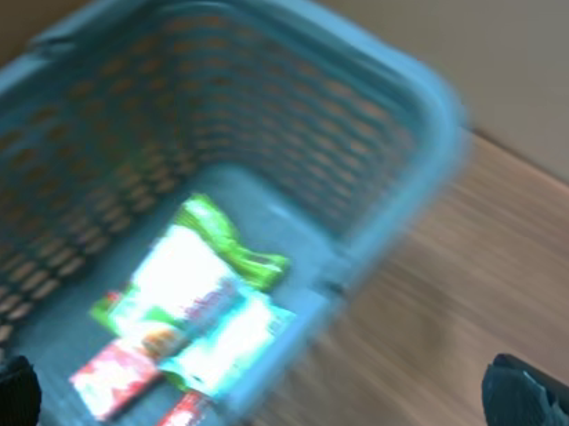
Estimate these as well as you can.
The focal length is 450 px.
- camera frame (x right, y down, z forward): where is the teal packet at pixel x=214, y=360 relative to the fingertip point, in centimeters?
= (-4.7, 10.0, 33.8)
